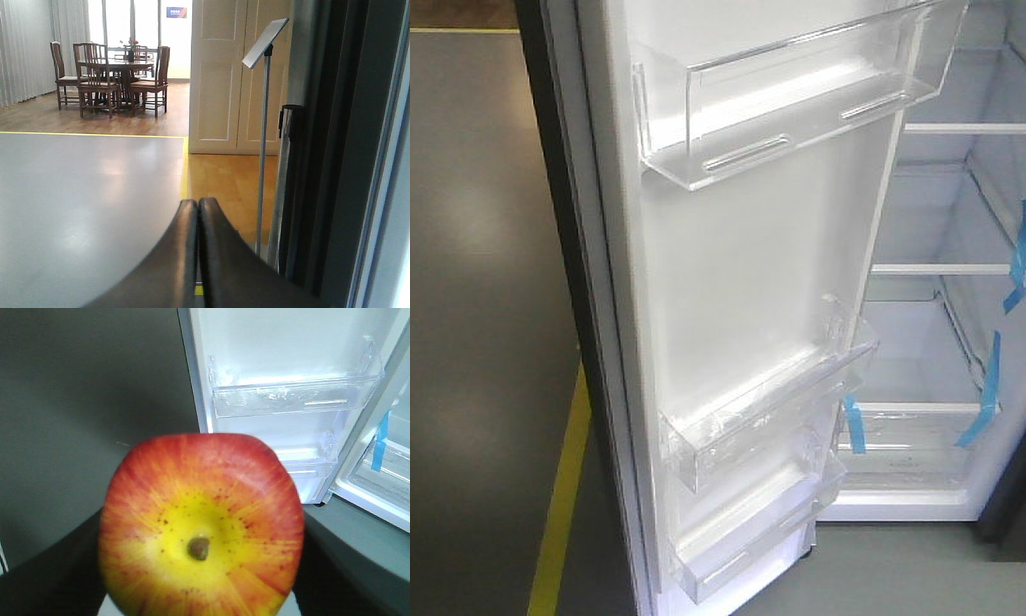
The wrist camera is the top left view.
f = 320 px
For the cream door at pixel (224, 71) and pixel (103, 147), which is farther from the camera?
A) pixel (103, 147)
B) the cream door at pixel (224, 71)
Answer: A
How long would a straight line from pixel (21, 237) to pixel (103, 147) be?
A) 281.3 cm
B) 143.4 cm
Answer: B
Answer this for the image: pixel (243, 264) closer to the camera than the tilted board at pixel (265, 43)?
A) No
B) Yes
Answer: B
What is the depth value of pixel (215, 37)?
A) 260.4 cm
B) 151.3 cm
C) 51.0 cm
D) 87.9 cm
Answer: A
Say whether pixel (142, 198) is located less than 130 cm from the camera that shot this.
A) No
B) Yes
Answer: A
